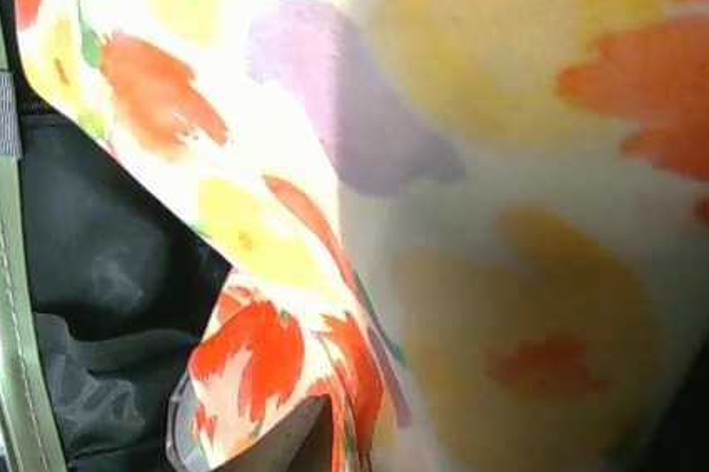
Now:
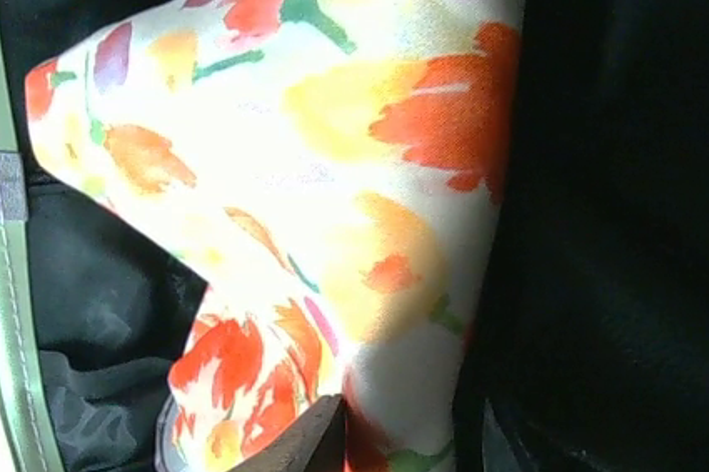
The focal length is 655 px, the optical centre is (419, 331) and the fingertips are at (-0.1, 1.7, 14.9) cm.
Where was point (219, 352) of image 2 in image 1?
[250, 342]
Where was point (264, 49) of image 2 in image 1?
out of view
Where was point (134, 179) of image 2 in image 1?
[141, 121]
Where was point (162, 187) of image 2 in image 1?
[180, 137]
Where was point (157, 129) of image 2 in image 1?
[171, 48]
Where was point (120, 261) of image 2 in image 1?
[132, 212]
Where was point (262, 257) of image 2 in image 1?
[315, 252]
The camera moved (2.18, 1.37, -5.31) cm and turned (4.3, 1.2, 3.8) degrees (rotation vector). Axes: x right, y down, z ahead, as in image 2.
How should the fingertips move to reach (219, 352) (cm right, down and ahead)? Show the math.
Match in image 1: (250, 342)
Lens distortion: small
With the camera's turn undone = (250, 342) rotated by (-4.3, -1.2, -3.8) degrees = (237, 403)
Disparity in y = 403 − 352 = 51 px
Pixels from centre = 403 − 331 = 72 px
Depth = (focal length × move down − pixels from centre × move ahead) ÷ disparity = (655 × 1.37 − 72 × (-5.31)) ÷ 51 = (897.35 − (-382.32)) ÷ 51 = 1279.67 ÷ 51 = 25.1 cm
Right of the camera = (x − centre x) × depth ÷ focal length = (219 − 419) × 25.1 ÷ 655 = -7.7 cm
Down from the camera = (y − centre y) × depth ÷ focal length = (352 − 331) × 25.1 ÷ 655 = 0.8 cm
Offset = (right, down, depth) − fingertips = (-7.7, 0.8, 25.1) − (-0.1, 1.7, 14.9) = (-7.6, -0.9, 10.2) cm
Between the fingers? no
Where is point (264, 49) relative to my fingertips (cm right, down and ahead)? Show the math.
Match in image 1: out of view, so can't triangulate
Depth by eye ≈ 13.0 cm
Right of the camera = (x − centre x) × depth ÷ focal length = (264 − 419) × 13.0 ÷ 655 = -3.1 cm
Down from the camera = (y − centre y) × depth ÷ focal length = (49 − 331) × 13.0 ÷ 655 = -5.6 cm
Offset = (right, down, depth) − fingertips = (-3.1, -5.6, 13.0) − (-0.1, 1.7, 14.9) = (-3.0, -7.3, -1.9) cm
Between the fingers? no
